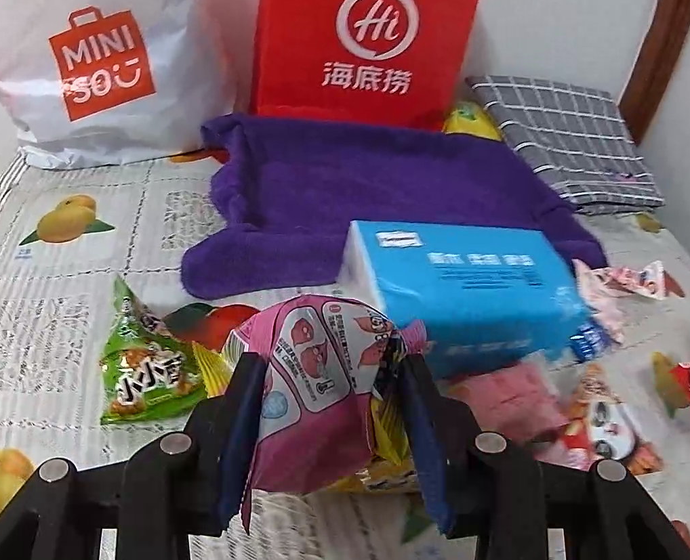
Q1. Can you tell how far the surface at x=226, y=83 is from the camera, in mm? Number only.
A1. 385

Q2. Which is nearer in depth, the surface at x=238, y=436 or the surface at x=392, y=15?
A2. surface at x=238, y=436

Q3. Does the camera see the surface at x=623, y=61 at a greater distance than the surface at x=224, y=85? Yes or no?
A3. yes

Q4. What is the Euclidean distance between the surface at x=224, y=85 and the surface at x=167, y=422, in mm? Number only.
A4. 331

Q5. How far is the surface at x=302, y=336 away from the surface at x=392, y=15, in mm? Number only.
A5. 374

